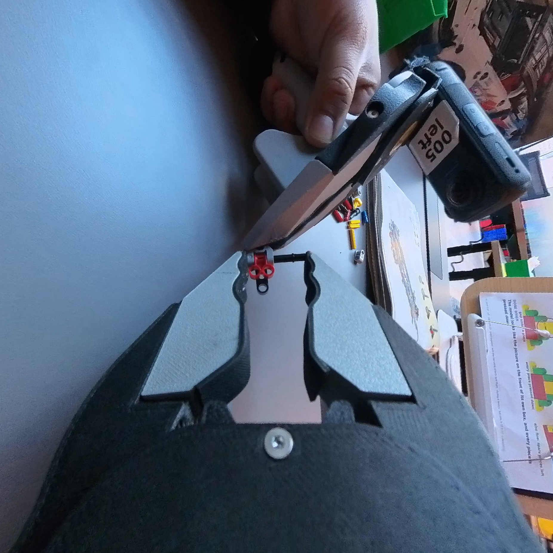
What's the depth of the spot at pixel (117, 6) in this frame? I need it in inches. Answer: Maybe 5 in.
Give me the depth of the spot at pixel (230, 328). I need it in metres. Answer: Close to 0.08 m.
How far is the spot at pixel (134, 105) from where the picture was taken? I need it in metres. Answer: Close to 0.13 m.
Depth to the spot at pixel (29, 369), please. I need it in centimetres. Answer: The camera is 9 cm from the spot at pixel (29, 369).
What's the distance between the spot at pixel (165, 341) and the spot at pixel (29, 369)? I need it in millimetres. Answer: Roughly 64 mm in a straight line.
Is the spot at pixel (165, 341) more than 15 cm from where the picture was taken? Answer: no
